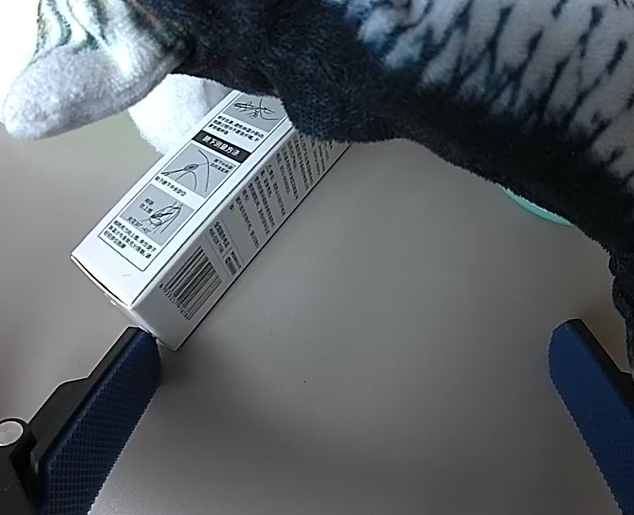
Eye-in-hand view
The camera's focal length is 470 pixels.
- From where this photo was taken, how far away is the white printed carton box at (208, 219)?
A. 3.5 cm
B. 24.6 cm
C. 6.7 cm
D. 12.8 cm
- D
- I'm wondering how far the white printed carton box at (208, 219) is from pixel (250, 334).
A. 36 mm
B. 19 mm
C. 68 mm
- A
